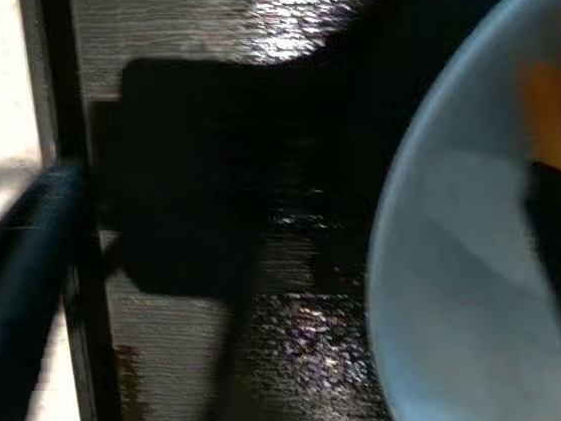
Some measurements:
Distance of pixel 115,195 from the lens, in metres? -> The camera is separated from pixel 115,195 by 0.156 metres.
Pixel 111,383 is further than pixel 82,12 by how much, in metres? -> Pixel 111,383 sits deeper in the scene than pixel 82,12, by 0.030 metres.
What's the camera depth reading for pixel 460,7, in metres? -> Along the camera's viewing axis, pixel 460,7 is 0.135 metres out.
